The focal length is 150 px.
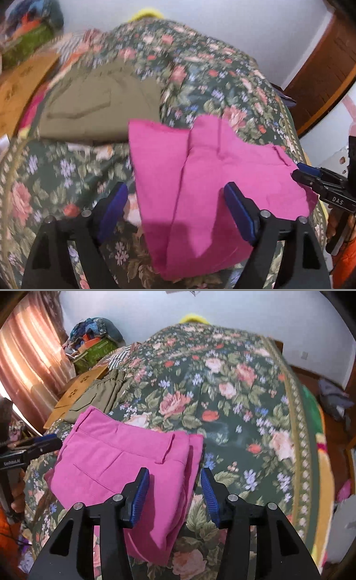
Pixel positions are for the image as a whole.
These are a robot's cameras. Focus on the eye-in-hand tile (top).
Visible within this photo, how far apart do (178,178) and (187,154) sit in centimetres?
2.9

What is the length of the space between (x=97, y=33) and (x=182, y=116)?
806mm

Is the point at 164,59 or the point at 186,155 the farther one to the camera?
the point at 164,59

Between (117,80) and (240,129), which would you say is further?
(240,129)

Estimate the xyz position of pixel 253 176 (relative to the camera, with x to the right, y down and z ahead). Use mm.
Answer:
(91, 39, 156)

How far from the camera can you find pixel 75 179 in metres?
0.14

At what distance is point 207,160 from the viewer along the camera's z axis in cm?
14.4

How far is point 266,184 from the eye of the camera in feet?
0.51

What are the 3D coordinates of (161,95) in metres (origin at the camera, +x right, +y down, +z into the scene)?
(-0.032, -0.093, 0.267)

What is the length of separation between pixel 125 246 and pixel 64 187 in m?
0.10

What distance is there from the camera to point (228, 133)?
165 mm

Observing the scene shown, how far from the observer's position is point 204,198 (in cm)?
12.3

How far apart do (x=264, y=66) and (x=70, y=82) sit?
83.25 inches

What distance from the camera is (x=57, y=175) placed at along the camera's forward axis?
0.13m

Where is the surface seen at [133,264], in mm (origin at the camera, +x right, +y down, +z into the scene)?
(-47, 127, 109)

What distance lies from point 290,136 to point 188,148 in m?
0.38

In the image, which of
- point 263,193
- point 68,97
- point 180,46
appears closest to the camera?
point 263,193

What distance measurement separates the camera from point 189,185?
0.13 meters

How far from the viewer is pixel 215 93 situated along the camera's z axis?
29.1 centimetres

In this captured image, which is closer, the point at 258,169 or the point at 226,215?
the point at 226,215

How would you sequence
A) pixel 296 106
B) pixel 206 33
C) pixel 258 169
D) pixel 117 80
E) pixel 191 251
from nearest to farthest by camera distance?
pixel 191 251 → pixel 258 169 → pixel 117 80 → pixel 206 33 → pixel 296 106

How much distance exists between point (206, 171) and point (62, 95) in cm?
26.9

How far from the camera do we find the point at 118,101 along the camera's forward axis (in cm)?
21.5
